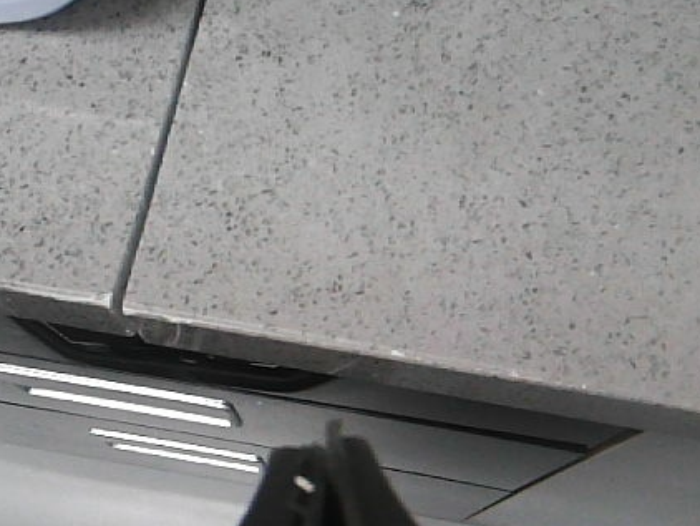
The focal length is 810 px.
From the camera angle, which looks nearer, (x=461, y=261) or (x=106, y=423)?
(x=461, y=261)

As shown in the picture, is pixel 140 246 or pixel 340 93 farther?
pixel 340 93

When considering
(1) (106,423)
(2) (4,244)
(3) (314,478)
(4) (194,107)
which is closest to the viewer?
(3) (314,478)

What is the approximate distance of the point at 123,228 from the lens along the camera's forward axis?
28.7 cm

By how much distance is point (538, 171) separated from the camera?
30.0 centimetres

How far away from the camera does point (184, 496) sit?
3.921 ft

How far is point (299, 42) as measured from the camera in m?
0.318

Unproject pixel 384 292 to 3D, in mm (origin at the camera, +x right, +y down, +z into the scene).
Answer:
(12, 10, 281)

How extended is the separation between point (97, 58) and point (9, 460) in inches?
41.26

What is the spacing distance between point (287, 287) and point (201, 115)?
7.6 cm

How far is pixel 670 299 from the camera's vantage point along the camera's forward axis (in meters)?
0.283

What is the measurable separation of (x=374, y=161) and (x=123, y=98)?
9.8cm

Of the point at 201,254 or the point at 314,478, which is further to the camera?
the point at 201,254

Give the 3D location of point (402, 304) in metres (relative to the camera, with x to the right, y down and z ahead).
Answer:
(0.018, 0.014, 0.280)

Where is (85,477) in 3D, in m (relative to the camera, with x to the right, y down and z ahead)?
(-0.395, 0.319, 1.197)

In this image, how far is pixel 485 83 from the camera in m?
0.313

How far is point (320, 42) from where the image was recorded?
1.044 feet

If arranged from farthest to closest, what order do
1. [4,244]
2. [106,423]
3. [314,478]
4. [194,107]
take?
[106,423], [194,107], [4,244], [314,478]

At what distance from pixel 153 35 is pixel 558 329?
0.615ft

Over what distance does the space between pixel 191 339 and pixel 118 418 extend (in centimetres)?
39.6

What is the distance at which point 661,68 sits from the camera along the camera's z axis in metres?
0.317

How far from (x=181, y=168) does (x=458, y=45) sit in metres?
0.116

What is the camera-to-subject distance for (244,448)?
0.708 metres
